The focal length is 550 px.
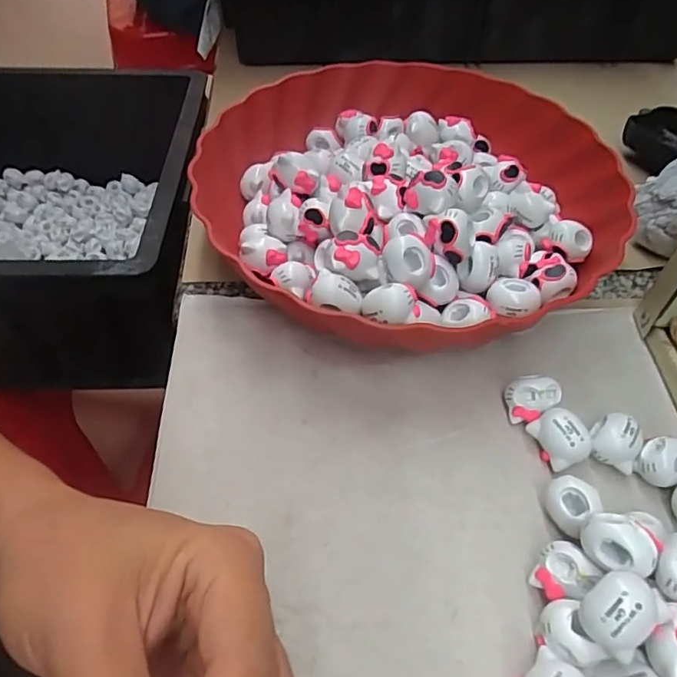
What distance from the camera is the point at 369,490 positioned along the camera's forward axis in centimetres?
25.1

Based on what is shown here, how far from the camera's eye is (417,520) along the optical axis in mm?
242

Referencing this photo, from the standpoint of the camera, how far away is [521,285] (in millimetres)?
274

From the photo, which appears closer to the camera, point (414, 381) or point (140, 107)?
point (414, 381)

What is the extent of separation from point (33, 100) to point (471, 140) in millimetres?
601

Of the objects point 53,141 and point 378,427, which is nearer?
point 378,427

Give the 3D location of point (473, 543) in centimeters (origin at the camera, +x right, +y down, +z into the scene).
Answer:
(5.8, 8.7, 23.6)

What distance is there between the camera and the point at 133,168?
73.1 cm

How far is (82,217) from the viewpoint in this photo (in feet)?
2.352

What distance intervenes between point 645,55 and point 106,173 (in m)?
0.635

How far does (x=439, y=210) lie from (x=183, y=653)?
21.3 cm

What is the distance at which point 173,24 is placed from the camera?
1.129 metres

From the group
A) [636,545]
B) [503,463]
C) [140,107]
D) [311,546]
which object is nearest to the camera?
[636,545]

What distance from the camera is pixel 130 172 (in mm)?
735

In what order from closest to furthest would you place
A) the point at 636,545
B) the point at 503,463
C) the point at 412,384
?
the point at 636,545 → the point at 503,463 → the point at 412,384

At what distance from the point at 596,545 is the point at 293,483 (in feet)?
0.411

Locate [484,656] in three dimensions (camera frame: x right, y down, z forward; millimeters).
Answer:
(55, 120, 209)

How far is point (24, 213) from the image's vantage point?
708mm

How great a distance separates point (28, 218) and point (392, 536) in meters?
0.671

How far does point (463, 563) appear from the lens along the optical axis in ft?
0.757

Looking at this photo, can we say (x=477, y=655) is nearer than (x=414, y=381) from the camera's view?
Yes

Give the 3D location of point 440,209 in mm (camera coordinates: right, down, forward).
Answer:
(50, -64, 272)

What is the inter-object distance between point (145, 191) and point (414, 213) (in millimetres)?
580
